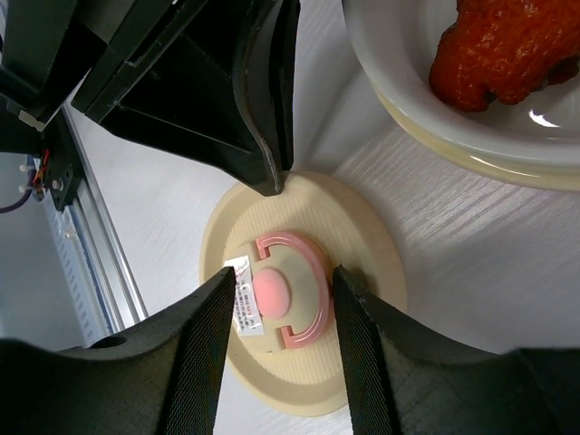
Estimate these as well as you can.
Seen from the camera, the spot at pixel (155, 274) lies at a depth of 28 centimeters.
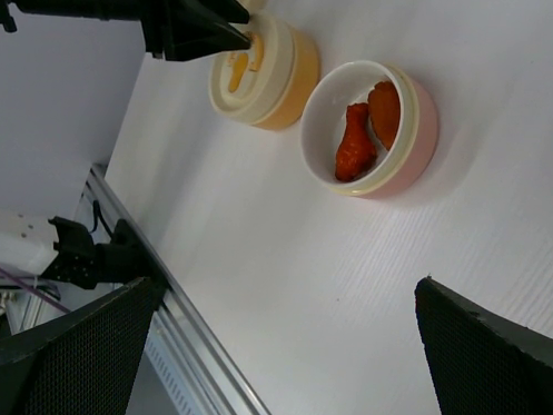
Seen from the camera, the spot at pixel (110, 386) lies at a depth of 11 centimeters.
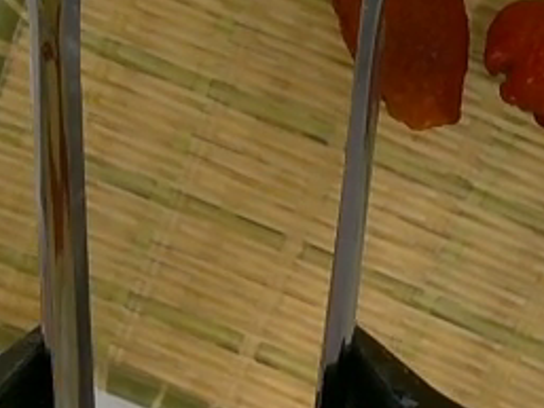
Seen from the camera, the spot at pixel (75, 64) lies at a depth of 24 centimeters.
